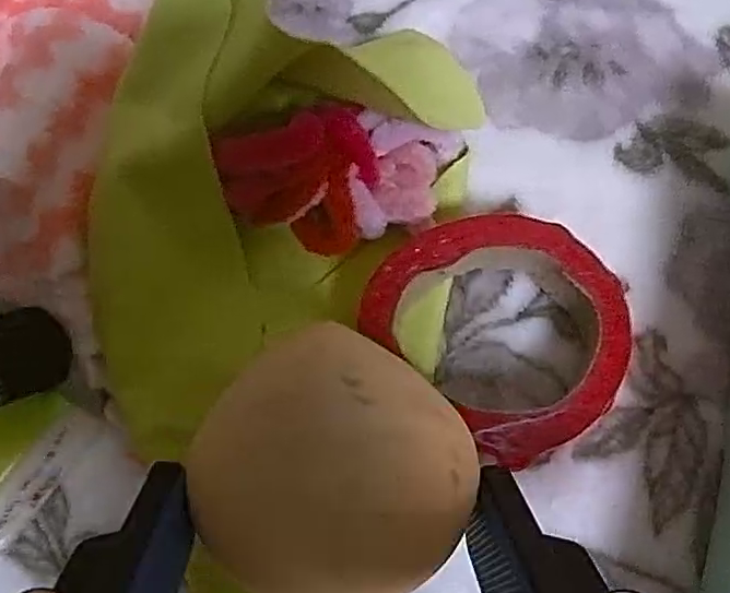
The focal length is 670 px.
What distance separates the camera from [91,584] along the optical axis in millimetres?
80

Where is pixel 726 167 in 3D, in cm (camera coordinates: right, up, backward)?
(9.7, 3.4, -15.8)

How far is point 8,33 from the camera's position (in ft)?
0.479

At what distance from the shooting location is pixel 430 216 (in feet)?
0.506

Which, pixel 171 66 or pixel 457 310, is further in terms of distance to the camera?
pixel 457 310

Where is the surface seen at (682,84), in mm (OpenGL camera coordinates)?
(90, 59, -168)

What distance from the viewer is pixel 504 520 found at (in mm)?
99

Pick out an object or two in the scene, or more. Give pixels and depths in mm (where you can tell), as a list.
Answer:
- tan rounded sponge (333, 462): 102 mm
- red tape ring (497, 342)
- lime-green cloth (180, 233): 138 mm

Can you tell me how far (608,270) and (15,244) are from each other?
132 mm

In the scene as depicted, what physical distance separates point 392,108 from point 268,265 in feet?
0.151

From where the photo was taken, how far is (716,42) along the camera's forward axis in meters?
0.171

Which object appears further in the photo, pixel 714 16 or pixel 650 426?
pixel 714 16

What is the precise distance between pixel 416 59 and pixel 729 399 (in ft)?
0.368

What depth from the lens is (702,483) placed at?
13.5 centimetres

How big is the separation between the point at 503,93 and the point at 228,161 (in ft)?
0.273

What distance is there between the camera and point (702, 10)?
0.175 metres

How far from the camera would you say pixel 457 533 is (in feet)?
0.352

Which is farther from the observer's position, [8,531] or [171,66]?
[8,531]
